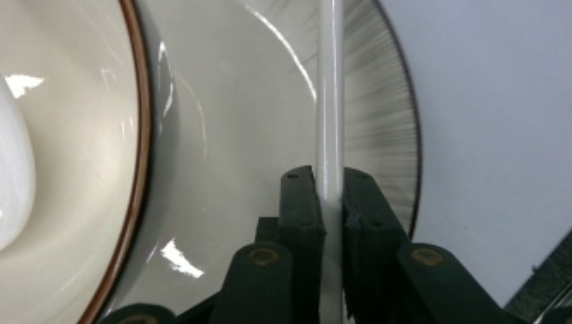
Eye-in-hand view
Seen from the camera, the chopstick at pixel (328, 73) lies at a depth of 0.088m.
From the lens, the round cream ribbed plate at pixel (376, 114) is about 0.118m away.
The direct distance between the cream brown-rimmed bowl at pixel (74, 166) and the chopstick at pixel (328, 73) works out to 0.084m.
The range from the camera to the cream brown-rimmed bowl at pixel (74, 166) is 0.117m.
